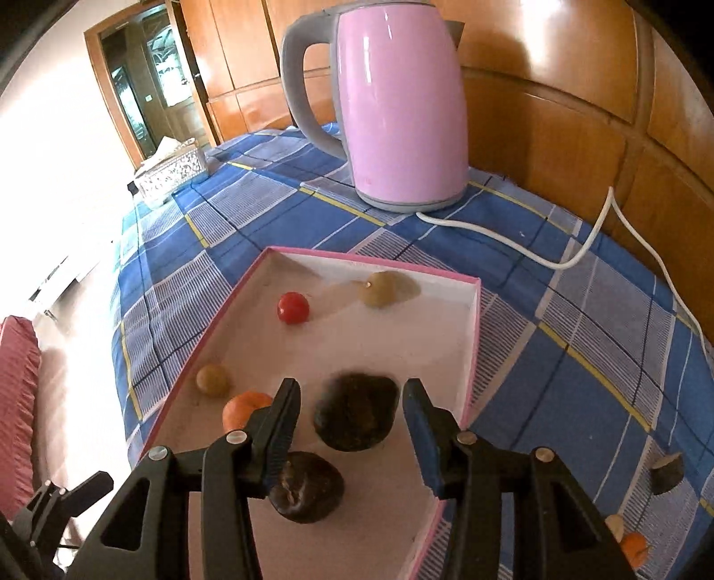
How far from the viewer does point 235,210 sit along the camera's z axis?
0.374m

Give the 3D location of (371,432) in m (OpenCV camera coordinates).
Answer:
(0.009, 0.055, 0.117)

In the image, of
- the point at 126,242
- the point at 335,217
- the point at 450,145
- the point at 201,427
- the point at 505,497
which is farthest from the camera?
the point at 126,242

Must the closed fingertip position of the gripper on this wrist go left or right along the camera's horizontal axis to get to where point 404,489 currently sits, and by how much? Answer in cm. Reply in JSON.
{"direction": "right", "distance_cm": 3.0}

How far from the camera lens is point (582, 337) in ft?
0.572

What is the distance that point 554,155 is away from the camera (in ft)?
0.803

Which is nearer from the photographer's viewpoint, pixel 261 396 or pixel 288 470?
pixel 288 470

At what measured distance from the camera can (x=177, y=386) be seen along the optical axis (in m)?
0.170

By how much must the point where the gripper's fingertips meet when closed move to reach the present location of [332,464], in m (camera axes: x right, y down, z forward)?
(-0.012, 0.059, 0.022)

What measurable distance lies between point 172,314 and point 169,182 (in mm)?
419

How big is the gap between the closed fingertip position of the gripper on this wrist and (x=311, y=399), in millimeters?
63

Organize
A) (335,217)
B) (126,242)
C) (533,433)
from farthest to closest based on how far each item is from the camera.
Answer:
(126,242) → (335,217) → (533,433)

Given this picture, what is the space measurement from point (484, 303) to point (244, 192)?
40.7 centimetres

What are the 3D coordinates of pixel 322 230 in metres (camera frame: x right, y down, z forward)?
(-0.032, -0.091, 0.297)

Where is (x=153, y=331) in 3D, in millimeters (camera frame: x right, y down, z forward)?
(-215, 22, 243)

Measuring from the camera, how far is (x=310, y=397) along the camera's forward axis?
0.181 m

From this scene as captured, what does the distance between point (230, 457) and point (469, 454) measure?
6.9 centimetres

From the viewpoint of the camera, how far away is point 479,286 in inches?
7.08

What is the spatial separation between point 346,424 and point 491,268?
0.194m

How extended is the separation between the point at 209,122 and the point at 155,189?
137.0 cm

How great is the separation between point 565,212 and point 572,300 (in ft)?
0.506

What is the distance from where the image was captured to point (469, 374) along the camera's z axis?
0.147 metres

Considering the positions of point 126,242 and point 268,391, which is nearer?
point 268,391

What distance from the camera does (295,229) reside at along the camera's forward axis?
309 millimetres

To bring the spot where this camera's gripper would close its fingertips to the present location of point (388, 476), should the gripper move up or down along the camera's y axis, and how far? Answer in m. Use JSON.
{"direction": "down", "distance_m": 0.062}

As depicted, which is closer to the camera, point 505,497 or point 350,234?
point 505,497

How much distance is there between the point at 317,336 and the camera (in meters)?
0.210
